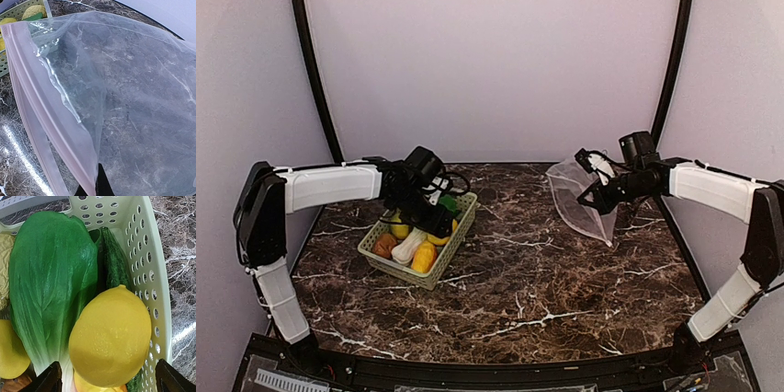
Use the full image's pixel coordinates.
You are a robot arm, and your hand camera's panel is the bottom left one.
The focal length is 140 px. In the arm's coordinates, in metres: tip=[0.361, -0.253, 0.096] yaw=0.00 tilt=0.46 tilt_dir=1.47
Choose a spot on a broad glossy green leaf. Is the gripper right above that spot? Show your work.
Broad glossy green leaf: pixel (48, 277)
Where the gripper would land: (109, 368)
Offset right in the picture ≈ -0.044 m
Offset up in the picture ≈ 0.068 m
Picture right, in the arm's axes = (cos(yaw), sin(yaw)) = (cos(0.00), sin(0.00)) = (1.000, 0.000)
Picture up, in the arm's axes = (-sin(yaw), cos(yaw)) = (0.000, 1.000)
Move = offset right × picture right + offset up × picture up = -0.044 × (1.000, 0.000) + 0.068 × (0.000, 1.000) = (-0.044, 0.068) m
Goal = tip + move = (0.361, -0.253) + (-0.044, 0.068) = (0.317, -0.185) m
Length of the move = √((-0.044)² + 0.068²) = 0.081 m
Lined up (within 0.02 m)? 0.081 ≥ 0.02, so no
